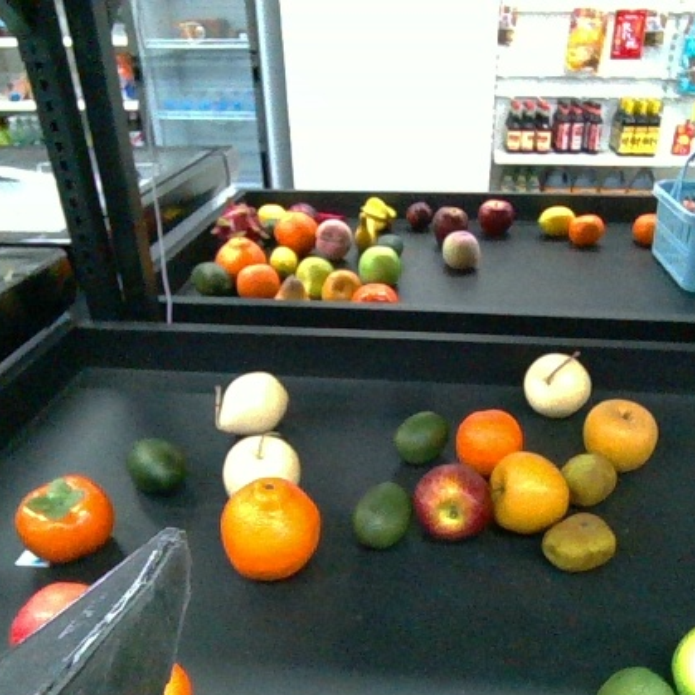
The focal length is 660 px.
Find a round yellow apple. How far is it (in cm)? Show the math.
Pixel: (622, 433)
Endpoints: (590, 412), (652, 453)
Size in pixels = sqrt((652 - 590)^2 + (453 - 412)^2) = 74 px
Real size: about 9.1 cm
Distance from the camera = focal length * real size / size in pixels = 660 * 9.1 / 74 = 81.2 cm
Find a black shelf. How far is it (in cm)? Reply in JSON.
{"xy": [364, 664], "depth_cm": 57.9}
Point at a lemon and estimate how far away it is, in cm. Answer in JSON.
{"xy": [291, 262], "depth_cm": 154.1}
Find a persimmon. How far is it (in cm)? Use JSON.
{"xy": [63, 516], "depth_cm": 64.8}
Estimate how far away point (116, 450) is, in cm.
86.2
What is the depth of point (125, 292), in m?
1.051
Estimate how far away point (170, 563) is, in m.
0.094
